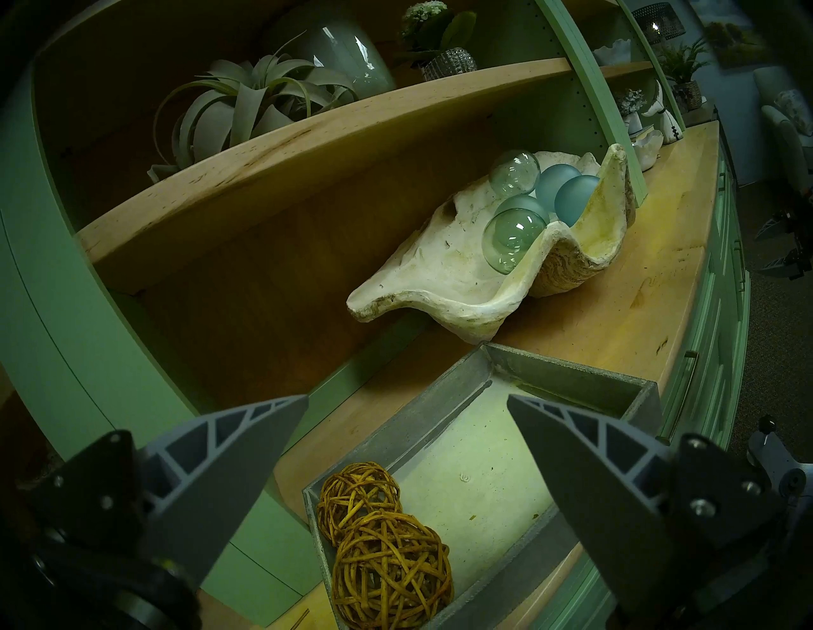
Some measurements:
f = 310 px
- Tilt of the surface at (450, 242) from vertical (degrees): 22
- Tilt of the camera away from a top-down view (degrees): 73
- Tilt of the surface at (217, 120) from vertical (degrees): 18
